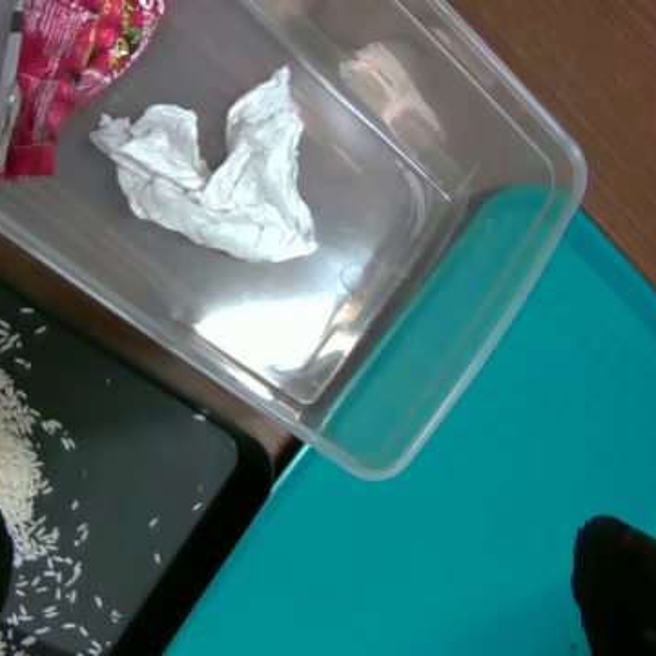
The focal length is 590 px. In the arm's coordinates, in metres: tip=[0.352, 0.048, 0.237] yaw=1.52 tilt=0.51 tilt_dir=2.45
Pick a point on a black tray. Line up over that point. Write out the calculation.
Black tray: pixel (161, 461)
Where the gripper would land: (155, 366)
Error right in the image: about 0.003 m
Error up in the image: about -0.053 m
Image right, in the arm's axes = (cos(yaw), sin(yaw)) = (cos(1.52), sin(1.52)) = (0.051, 0.999)
Image up, in the arm's axes = (-sin(yaw), cos(yaw)) = (-0.999, 0.051)
Move = error right * image right + error up * image up = 0.003 * (0.051, 0.999) + (-0.053) * (-0.999, 0.051) = (0.053, 0.000) m
Goal = tip + move = (0.352, 0.048) + (0.053, 0.000) = (0.405, 0.048) m
Length of the move = sqrt(0.053^2 + 0.000^2) = 0.053 m
Lined up before the move (within 0.02 m)? 0.053 >= 0.02, so no
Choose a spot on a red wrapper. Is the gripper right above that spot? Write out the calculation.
Red wrapper: pixel (84, 35)
Where the gripper would land: (155, 366)
Error right in the image: about -0.035 m
Error up in the image: about 0.162 m
Image right, in the arm's axes = (cos(yaw), sin(yaw)) = (cos(1.52), sin(1.52)) = (0.051, 0.999)
Image up, in the arm's axes = (-sin(yaw), cos(yaw)) = (-0.999, 0.051)
Move = error right * image right + error up * image up = -0.035 * (0.051, 0.999) + 0.162 * (-0.999, 0.051) = (-0.164, -0.027) m
Goal = tip + move = (0.352, 0.048) + (-0.164, -0.027) = (0.188, 0.021) m
Length of the move = sqrt((-0.164)^2 + (-0.027)^2) = 0.166 m
Lined up (within 0.02 m)? 0.166 >= 0.02, so no
